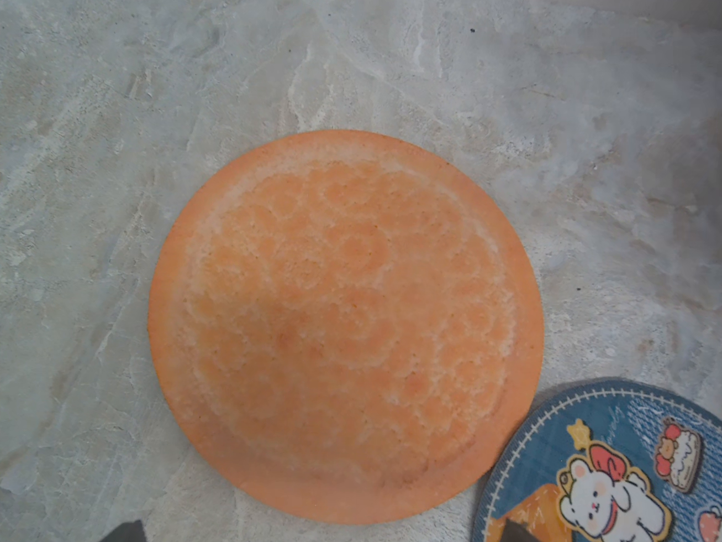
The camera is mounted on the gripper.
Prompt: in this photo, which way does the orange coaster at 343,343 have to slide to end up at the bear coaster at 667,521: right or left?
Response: right

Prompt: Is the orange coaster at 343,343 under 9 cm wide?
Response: no

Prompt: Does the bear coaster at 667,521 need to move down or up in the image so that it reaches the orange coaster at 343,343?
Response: up

